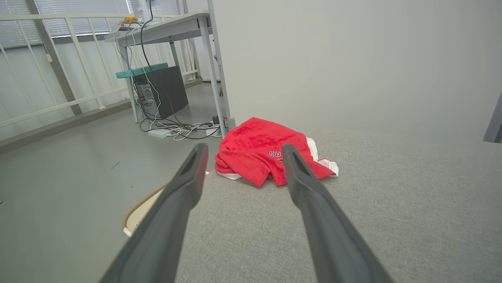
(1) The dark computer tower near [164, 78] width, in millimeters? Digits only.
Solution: 460
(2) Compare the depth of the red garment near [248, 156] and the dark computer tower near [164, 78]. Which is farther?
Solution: dark computer tower
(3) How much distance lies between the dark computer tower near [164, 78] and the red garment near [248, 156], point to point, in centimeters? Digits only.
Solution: 175.9
